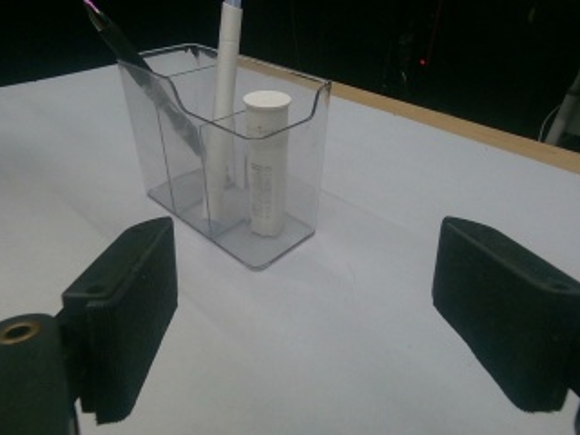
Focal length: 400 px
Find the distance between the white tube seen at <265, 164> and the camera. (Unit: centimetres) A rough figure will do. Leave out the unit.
20

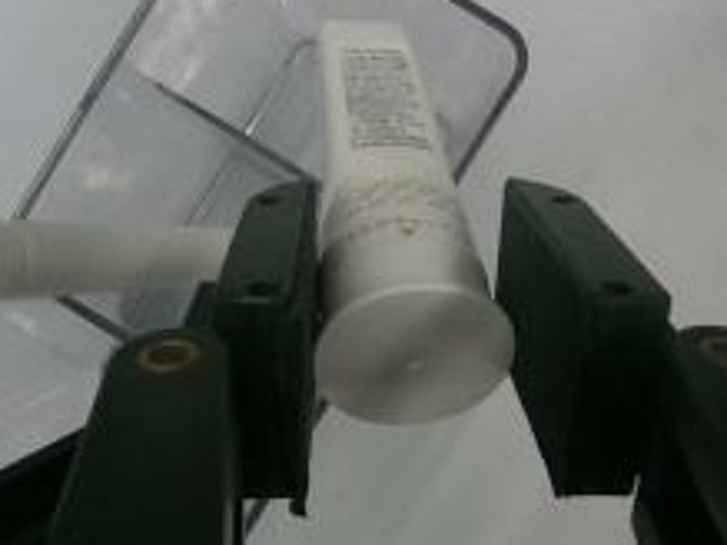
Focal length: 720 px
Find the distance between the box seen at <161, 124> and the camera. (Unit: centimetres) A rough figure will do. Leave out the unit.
22

